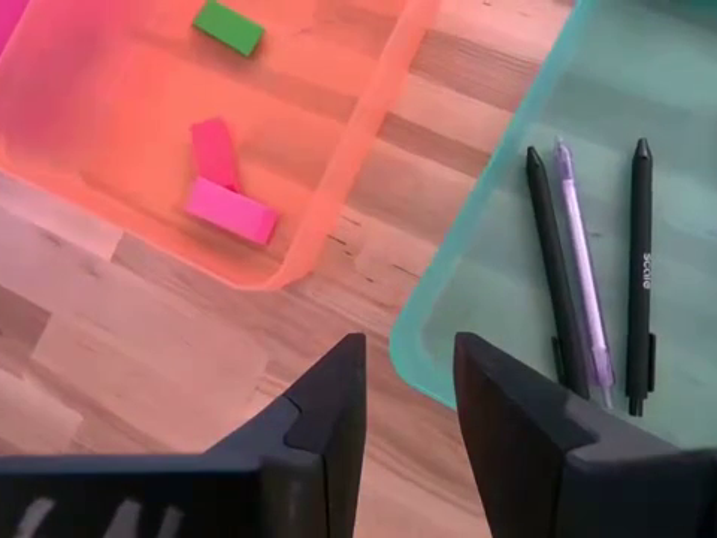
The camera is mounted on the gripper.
- How far is the point at (556, 319) to the point at (369, 215) (cm)? Roughly is fine.
- 12 cm
- Quick one: depth of the point at (369, 215) (cm)? Roughly is fine.
- 28 cm
- How far off is the point at (372, 438) from the point at (666, 311) (cm)? Roughly is fine.
- 17 cm
- Depth estimate for the point at (517, 189), please. (Unit: cm) Roughly is fine.
- 27 cm
